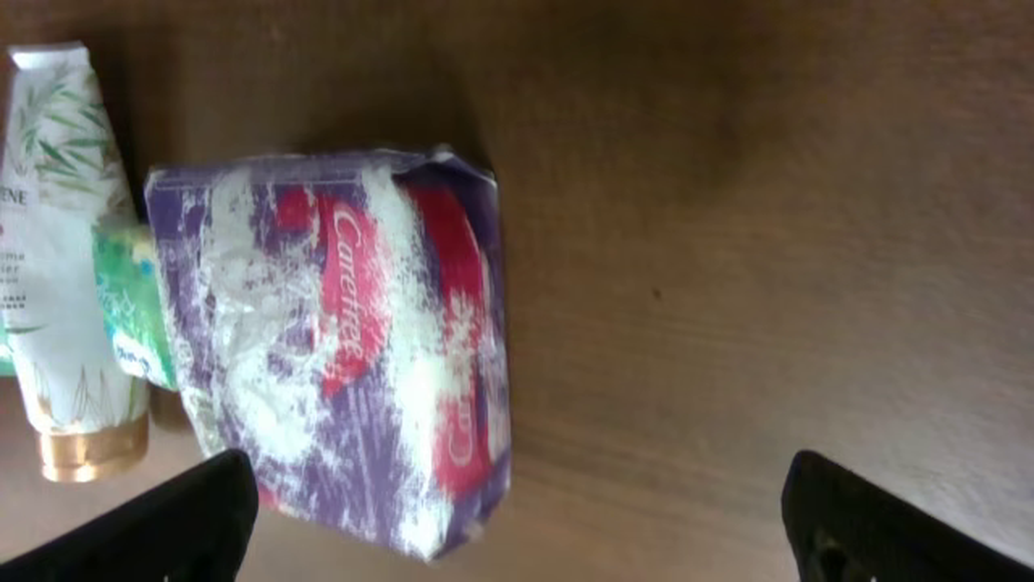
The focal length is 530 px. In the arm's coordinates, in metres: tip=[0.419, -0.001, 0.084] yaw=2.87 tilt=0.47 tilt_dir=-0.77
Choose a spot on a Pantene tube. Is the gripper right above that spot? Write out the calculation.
Pantene tube: pixel (62, 177)
Going straight down, the gripper lands at: (625, 339)
Error right in the picture: about -0.255 m
Error up in the picture: about 0.054 m
Picture right, in the arm's axes = (cos(yaw), sin(yaw)) = (cos(2.87), sin(2.87)) = (-0.963, 0.268)
Picture up, in the arm's axes = (-sin(yaw), cos(yaw)) = (-0.268, -0.963)
Move = error right * picture right + error up * picture up = -0.255 * (-0.963, 0.268) + 0.054 * (-0.268, -0.963) = (0.231, -0.120) m
New position = tip + move = (0.419, -0.001) + (0.231, -0.120) = (0.650, -0.121) m
Distance to move = sqrt(0.231^2 + (-0.120)^2) = 0.260 m
Lined up (within 0.02 m)? 0.260 >= 0.02, so no
